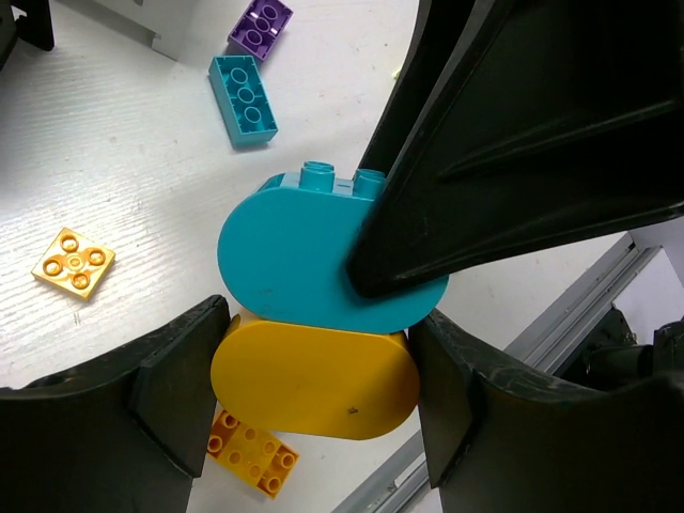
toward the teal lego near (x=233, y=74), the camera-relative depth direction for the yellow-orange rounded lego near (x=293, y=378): farther
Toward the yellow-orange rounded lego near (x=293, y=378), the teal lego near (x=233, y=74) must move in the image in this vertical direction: down.
